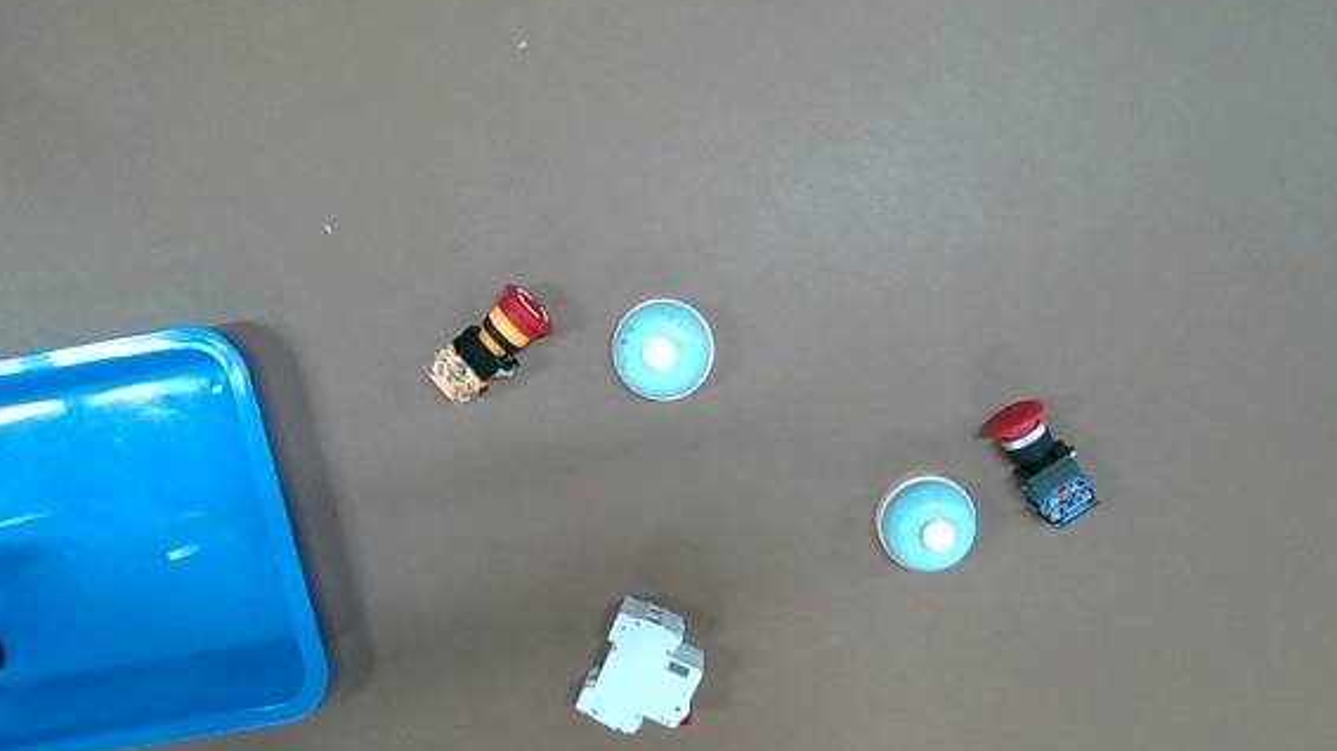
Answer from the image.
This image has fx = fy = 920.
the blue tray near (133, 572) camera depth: 0.613 m
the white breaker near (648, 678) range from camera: 0.592 m
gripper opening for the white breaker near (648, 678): 0.061 m
